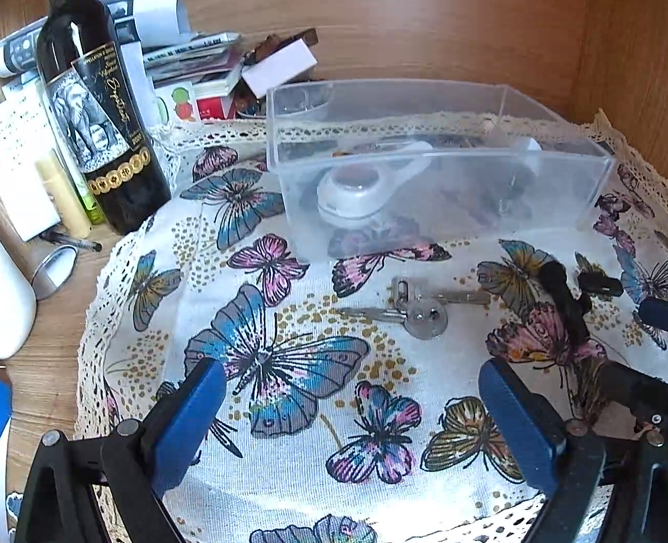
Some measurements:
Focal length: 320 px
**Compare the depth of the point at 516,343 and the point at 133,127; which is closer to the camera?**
the point at 516,343

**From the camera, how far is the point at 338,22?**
0.291 m

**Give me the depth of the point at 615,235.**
0.211 m

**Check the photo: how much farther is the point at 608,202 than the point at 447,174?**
0.087 m

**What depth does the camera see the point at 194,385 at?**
0.087 m

